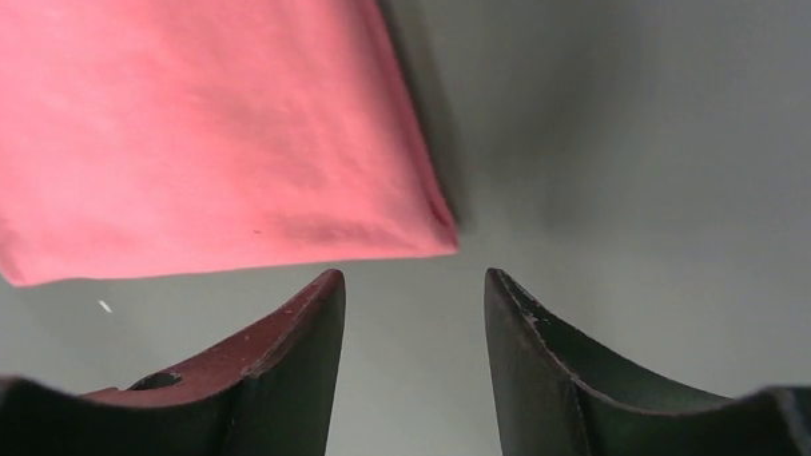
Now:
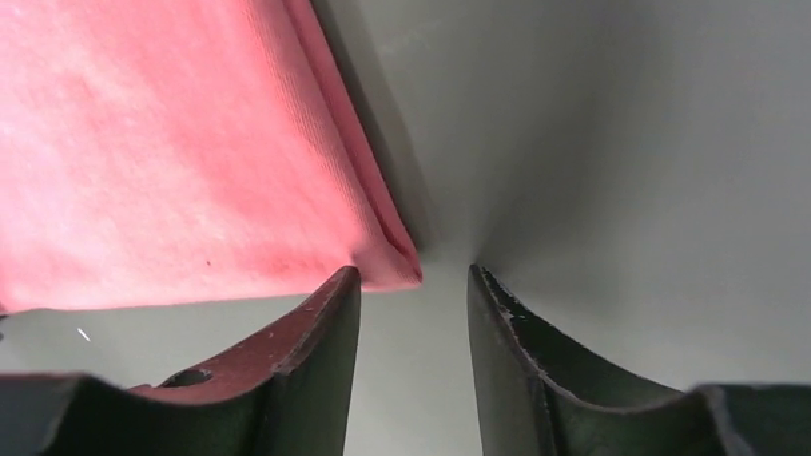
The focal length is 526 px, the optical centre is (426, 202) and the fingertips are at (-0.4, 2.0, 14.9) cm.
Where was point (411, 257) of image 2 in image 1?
[450, 227]
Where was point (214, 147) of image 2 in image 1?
[276, 123]
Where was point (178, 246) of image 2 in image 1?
[229, 216]
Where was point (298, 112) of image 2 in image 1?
[362, 92]
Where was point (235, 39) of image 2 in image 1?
[311, 25]
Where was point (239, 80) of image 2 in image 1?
[309, 62]
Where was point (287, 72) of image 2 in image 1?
[355, 56]
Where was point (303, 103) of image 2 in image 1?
[367, 84]
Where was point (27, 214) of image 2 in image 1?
[72, 185]
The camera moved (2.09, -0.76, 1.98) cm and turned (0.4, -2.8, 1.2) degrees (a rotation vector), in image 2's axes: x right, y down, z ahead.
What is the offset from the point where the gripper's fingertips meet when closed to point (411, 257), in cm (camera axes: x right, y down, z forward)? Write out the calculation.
Same point in image 1: (450, 227)
Lens distortion: small
With the camera's turn undone = (450, 227) rotated by (-0.4, 2.8, -1.2) degrees = (476, 230)
Disparity in x = 476 - 411 = 65 px
Pixels from centre = 476 - 426 = 50 px
Depth = (focal length * move right - pixels from centre * move ahead) / disparity = (526 * 2.09 - 50 * 1.98) / 65 = (1099.34 - 99) / 65 = 1000.34 / 65 = 15.4 cm
Right of the camera = (x - centre x) * depth / focal length = (411 - 426) * 15.4 / 526 = -0.4 cm
Down from the camera = (y - centre y) * depth / focal length = (257 - 202) * 15.4 / 526 = 1.6 cm
From the fingertips = (right, down, depth) - fingertips = (-0.4, 1.6, 15.4) - (-0.4, 2.0, 14.9) = (0.0, -0.4, 0.5) cm
If I closed now, would that point be between the fingertips? maybe
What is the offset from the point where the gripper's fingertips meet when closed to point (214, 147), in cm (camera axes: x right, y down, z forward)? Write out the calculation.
Same point in image 1: (276, 123)
Lens distortion: small
With the camera's turn undone = (276, 123) rotated by (-0.4, 2.8, -1.2) degrees = (302, 131)
Disparity in x = 302 - 214 = 88 px
Pixels from centre = 302 - 426 = -124 px
Depth = (focal length * move right - pixels from centre * move ahead) / disparity = (526 * 2.09 - (-124) * 1.98) / 88 = (1099.34 - (-245.52)) / 88 = 1344.86 / 88 = 15.3 cm
Right of the camera = (x - centre x) * depth / focal length = (214 - 426) * 15.3 / 526 = -6.2 cm
Down from the camera = (y - centre y) * depth / focal length = (147 - 202) * 15.3 / 526 = -1.6 cm
From the fingertips = (right, down, depth) - fingertips = (-6.2, -1.6, 15.3) - (-0.4, 2.0, 14.9) = (-5.8, -3.6, 0.4) cm
If I closed now, would that point be between the fingertips? no
